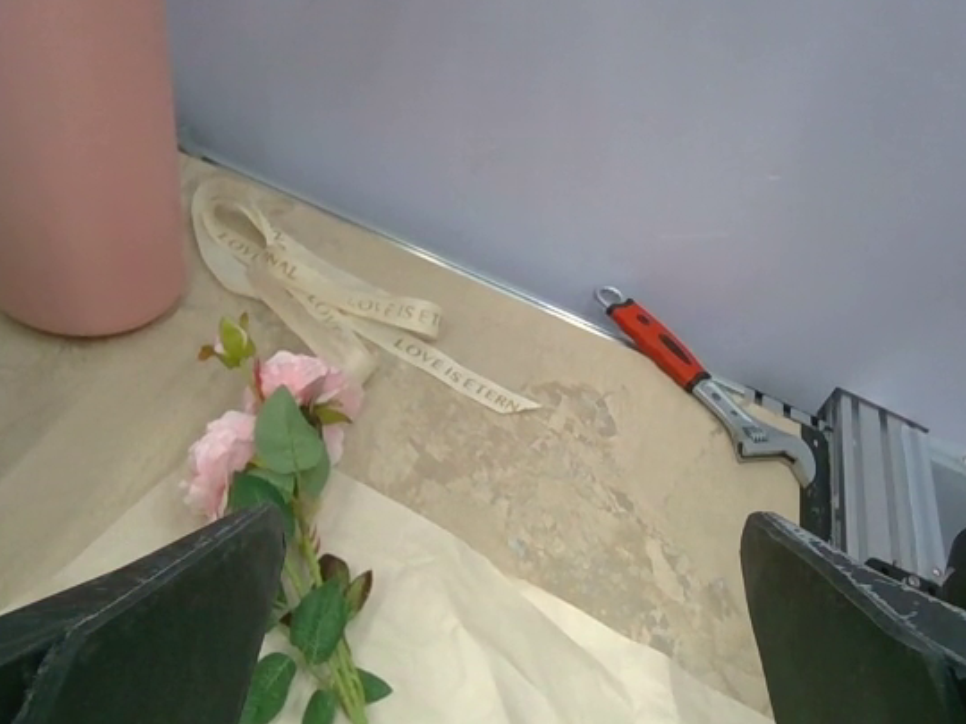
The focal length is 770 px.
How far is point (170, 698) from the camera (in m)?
0.104
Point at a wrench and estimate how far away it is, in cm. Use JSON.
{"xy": [762, 444], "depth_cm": 64.9}
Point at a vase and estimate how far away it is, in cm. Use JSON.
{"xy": [50, 29], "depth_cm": 37.7}
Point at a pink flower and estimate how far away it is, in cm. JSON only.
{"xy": [224, 447], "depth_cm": 42.2}
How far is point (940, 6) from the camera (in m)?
0.523
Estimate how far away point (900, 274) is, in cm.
65.4
